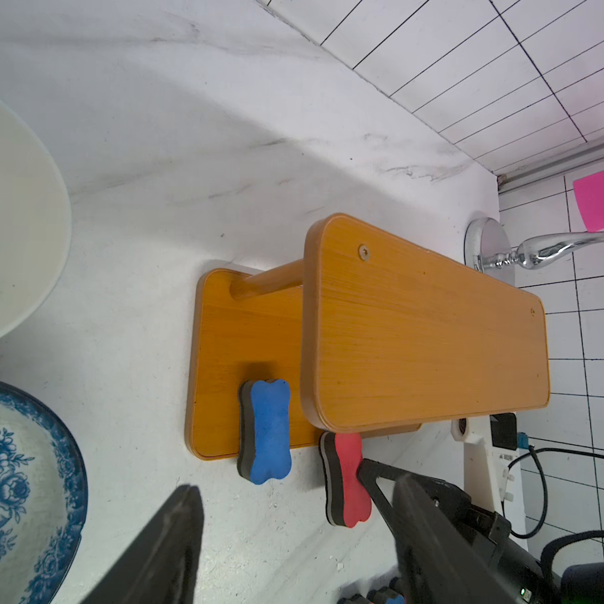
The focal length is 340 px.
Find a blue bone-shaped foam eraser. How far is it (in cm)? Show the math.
Location: (262, 458)
Opposite edges: (240, 432), (289, 431)
Span in the image = √((289 - 240)² + (432 - 431)²) = 49 px
True span ≈ 3.7 cm
Distance from the camera = focal length × true span / span in the image = 340 × 3.7 / 49 = 25.7 cm
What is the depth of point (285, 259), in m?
0.325
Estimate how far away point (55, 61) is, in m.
0.221
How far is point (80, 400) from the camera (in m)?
0.211
